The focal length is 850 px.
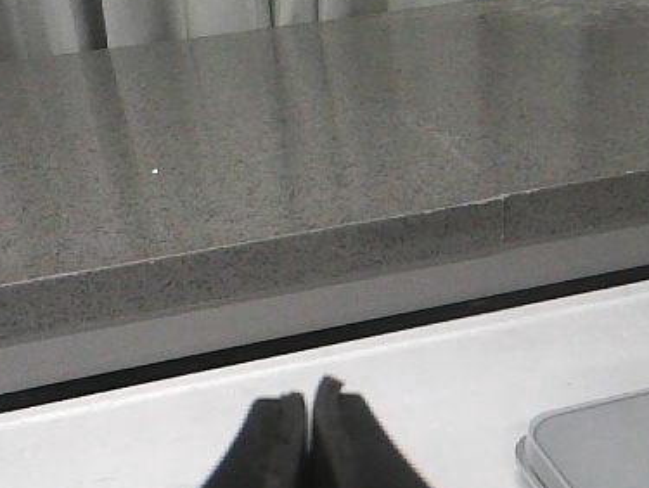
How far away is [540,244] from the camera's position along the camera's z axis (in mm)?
638

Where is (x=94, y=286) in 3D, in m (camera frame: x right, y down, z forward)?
(-0.149, 0.027, 0.546)

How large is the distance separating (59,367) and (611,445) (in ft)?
1.159

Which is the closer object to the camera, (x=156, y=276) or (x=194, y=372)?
(x=156, y=276)

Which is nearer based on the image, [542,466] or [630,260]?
[542,466]

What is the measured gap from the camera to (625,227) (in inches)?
25.68

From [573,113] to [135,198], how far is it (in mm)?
376

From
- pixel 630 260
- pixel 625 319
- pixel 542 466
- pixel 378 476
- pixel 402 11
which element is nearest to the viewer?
pixel 378 476

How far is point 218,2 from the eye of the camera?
43.25 inches

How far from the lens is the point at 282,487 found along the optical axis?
92mm

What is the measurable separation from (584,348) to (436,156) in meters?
0.184

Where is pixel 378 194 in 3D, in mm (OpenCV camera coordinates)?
(39, -36, 612)

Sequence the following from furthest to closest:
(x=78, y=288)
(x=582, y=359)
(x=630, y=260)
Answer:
(x=630, y=260)
(x=582, y=359)
(x=78, y=288)

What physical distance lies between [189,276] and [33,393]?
0.137m

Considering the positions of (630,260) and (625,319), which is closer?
(625,319)

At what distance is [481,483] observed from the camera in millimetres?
483

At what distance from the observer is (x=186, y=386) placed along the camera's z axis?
58.1 centimetres

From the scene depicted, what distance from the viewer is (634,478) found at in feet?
1.405

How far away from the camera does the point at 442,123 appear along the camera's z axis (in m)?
0.737

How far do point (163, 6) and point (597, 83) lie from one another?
1.887ft

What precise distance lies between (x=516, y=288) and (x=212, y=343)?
0.772 feet

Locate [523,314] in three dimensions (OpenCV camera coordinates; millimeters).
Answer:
(148, 52, 637)

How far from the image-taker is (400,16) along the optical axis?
1132 millimetres
